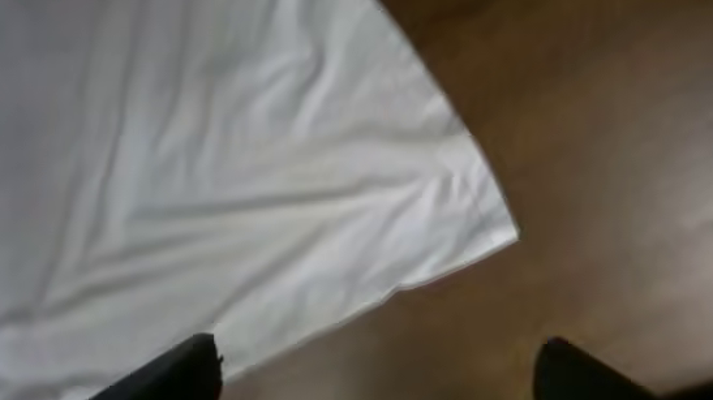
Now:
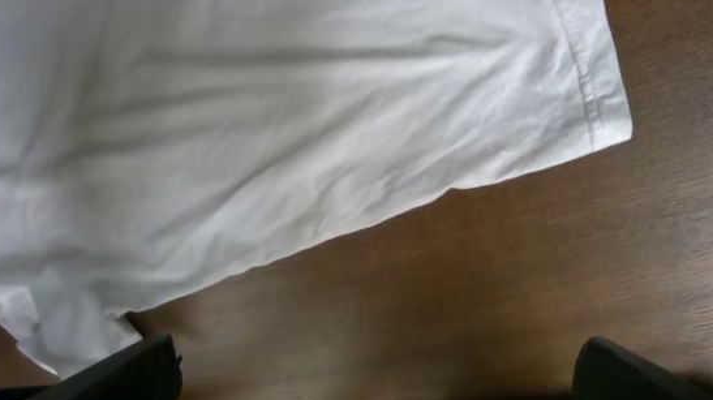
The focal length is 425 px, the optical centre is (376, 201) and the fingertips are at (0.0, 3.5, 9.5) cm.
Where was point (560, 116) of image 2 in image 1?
[465, 227]
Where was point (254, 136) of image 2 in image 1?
[234, 265]
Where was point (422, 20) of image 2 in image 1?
[353, 168]
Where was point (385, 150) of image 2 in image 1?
[341, 265]
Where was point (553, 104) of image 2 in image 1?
[459, 219]
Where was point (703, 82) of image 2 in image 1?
[563, 194]
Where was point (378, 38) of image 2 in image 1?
[322, 183]
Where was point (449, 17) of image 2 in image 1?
[372, 164]
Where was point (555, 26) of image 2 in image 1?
[449, 166]
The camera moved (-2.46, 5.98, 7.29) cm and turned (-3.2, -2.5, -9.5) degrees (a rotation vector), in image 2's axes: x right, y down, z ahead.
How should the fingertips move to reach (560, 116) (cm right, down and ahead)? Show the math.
Same point in image 1: (465, 227)
Lens distortion: small
With the camera's turn undone = (465, 227) rotated by (3.2, 2.5, 9.5) degrees = (481, 219)
Parallax in y = 219 - 116 = 103 px
Pixels from centre = 219 - 201 = 18 px
Depth = (focal length * move down - pixels from centre * move ahead) / parallax = (425 * 5.98 - 18 * 7.29) / 103 = (2541.5 - 131.22) / 103 = 2410.28 / 103 = 23.4 cm
Right of the camera = (x - centre x) * depth / focal length = (560 - 376) * 23.4 / 425 = 10.1 cm
Down from the camera = (y - centre y) * depth / focal length = (116 - 201) * 23.4 / 425 = -4.7 cm
From the fingertips = (right, down, depth) - fingertips = (10.1, -4.7, 23.4) - (0.0, 3.5, 9.5) = (10.1, -8.2, 13.9) cm
Between the fingers? no
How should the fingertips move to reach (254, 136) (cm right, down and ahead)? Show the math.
Same point in image 1: (234, 265)
Lens distortion: small
With the camera's turn undone = (234, 265) rotated by (3.2, 2.5, 9.5) degrees = (248, 218)
Parallax in y = 218 - 136 = 82 px
Pixels from centre = 218 - 201 = 17 px
Depth = (focal length * move down - pixels from centre * move ahead) / parallax = (425 * 5.98 - 17 * 7.29) / 82 = (2541.5 - 123.93) / 82 = 2417.57 / 82 = 29.5 cm
Right of the camera = (x - centre x) * depth / focal length = (254 - 376) * 29.5 / 425 = -8.5 cm
Down from the camera = (y - centre y) * depth / focal length = (136 - 201) * 29.5 / 425 = -4.5 cm
From the fingertips = (right, down, depth) - fingertips = (-8.5, -4.5, 29.5) - (0.0, 3.5, 9.5) = (-8.5, -8.0, 20.0) cm
Between the fingers? no
